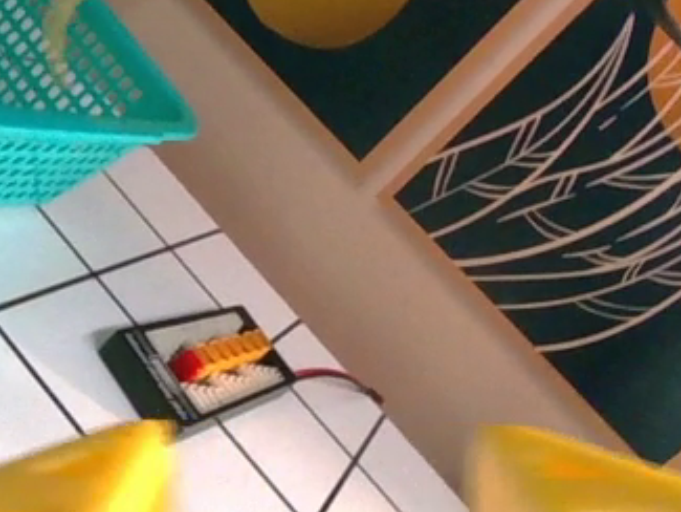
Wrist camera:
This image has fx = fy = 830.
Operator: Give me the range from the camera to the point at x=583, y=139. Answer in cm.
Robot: I'd estimate 67.6 cm.
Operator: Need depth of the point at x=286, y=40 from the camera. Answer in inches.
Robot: Depth: 28.7 in.
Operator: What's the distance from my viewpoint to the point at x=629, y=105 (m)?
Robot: Estimated at 0.661 m.
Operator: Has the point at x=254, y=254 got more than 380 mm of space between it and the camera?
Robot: yes
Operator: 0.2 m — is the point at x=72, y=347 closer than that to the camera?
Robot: no
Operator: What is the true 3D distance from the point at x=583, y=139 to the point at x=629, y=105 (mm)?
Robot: About 44 mm apart.
